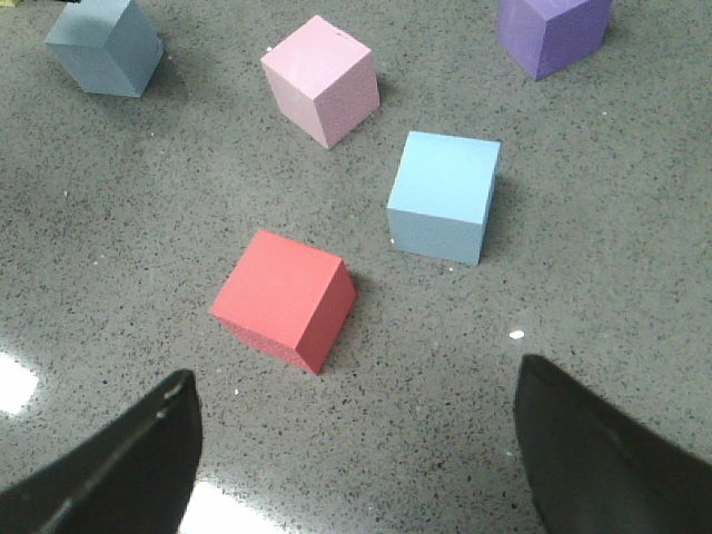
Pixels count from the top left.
Prompt: Give me the range from the camera to the purple cube seen at (547, 33). In centimeters, please.
Response: roughly 40.0 centimeters

Prompt: Would lining up on the red cube seen at (287, 295) mean heading right? Yes or no?
Response: no

Prompt: Distance the end effector must still advance to draw level with the red cube seen at (287, 295), in centimeters?
Response: roughly 19.5 centimeters

Prompt: How big is the sideways gap from the hand to the purple cube seen at (547, 33), and which way, in centimeters?
Response: right 13.6 centimeters

